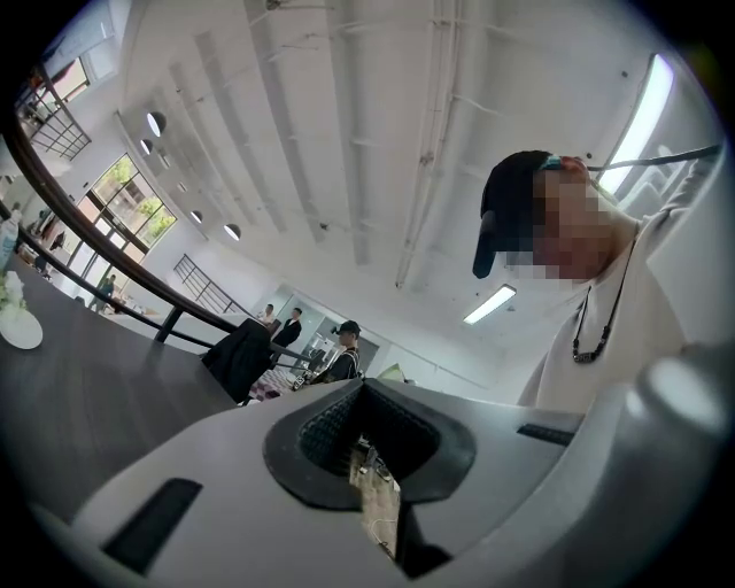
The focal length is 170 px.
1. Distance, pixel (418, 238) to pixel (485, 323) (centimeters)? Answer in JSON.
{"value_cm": 247.2}
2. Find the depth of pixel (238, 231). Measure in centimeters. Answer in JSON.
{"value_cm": 348.3}
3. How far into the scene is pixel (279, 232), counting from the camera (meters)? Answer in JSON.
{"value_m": 4.754}
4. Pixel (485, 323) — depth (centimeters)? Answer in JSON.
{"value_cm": 334.9}
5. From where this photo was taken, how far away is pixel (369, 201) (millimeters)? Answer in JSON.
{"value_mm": 2719}
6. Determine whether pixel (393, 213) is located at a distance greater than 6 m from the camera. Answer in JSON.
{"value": false}
